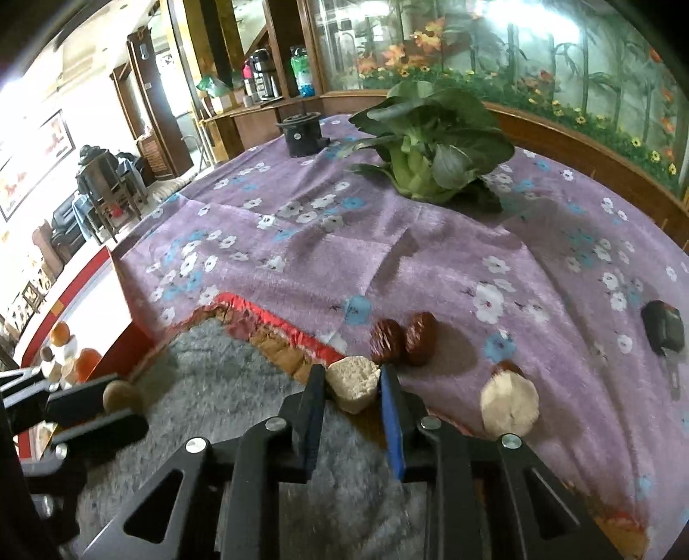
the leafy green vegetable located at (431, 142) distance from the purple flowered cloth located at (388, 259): 11 centimetres.
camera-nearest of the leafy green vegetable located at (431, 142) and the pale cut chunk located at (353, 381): The pale cut chunk.
